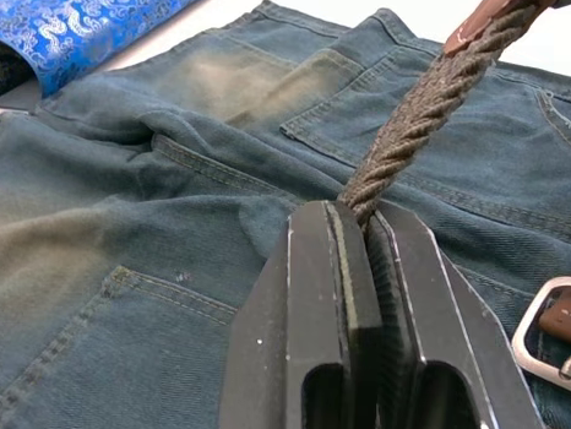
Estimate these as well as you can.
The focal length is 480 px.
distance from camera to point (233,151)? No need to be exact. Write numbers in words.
Thirty centimetres
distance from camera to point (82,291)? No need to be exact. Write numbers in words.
Twenty-six centimetres
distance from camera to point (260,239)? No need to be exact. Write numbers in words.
Twenty-six centimetres
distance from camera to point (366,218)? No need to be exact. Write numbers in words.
Eight centimetres
